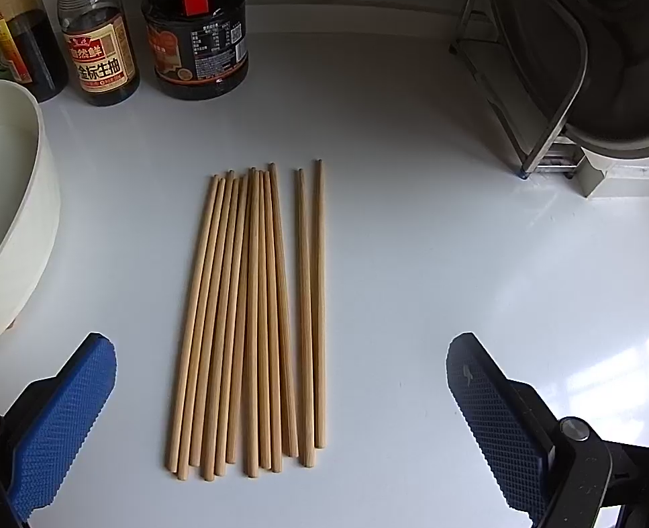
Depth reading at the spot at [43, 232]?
In this image, the depth of the spot at [43, 232] is roughly 10.3 inches.
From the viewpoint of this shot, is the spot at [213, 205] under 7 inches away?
Nope.
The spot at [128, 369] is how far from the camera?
The camera is separated from the spot at [128, 369] by 10.3 inches.
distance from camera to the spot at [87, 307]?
The spot at [87, 307] appears at a camera distance of 11.0 inches.
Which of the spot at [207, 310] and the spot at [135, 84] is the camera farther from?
Measured from the camera, the farther of the spot at [207, 310] and the spot at [135, 84] is the spot at [135, 84].
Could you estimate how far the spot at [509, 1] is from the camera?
The depth of the spot at [509, 1] is 13.4 inches.
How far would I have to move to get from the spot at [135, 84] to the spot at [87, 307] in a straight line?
The vector from the spot at [135, 84] to the spot at [87, 307] has a length of 9.9 inches.
